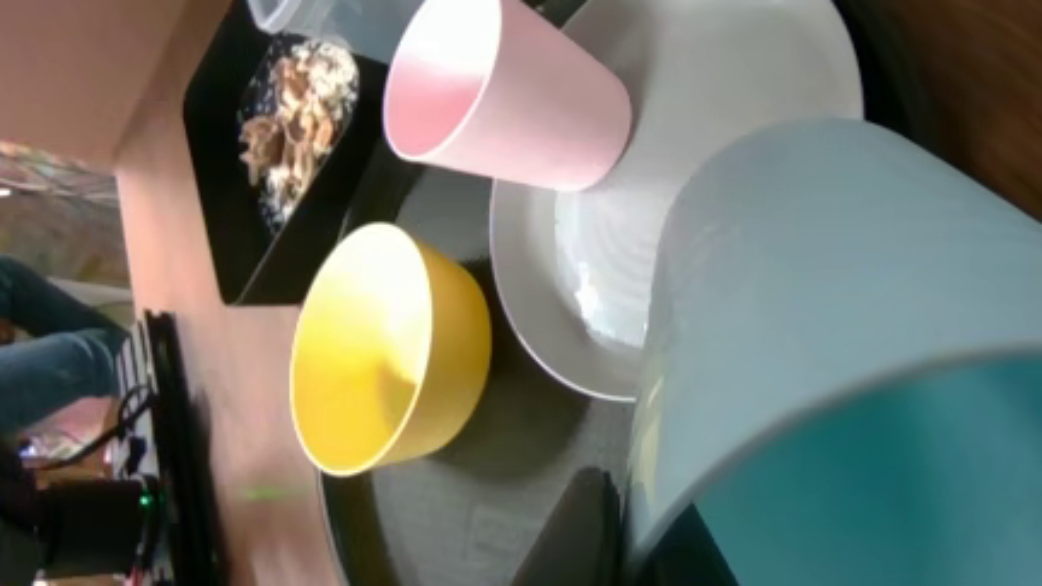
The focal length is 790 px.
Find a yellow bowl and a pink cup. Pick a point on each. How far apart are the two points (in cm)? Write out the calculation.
Yellow bowl: pixel (394, 333), depth ~ 42.5 cm
Pink cup: pixel (505, 104), depth ~ 28.8 cm
Difference in the image plane ~ 13.2 cm
Depth difference = 42.5 - 28.8 = 13.7 cm
Total distance = sqrt(difference in the image plane**2 + depth difference**2) = sqrt(13.2**2 + 13.7**2) = 19.0 cm
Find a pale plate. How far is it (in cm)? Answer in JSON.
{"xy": [715, 30], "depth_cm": 32.9}
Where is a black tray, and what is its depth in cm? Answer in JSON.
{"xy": [435, 517], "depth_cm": 37.8}
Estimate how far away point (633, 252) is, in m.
0.333
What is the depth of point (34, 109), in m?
0.848
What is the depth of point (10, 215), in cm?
233.9
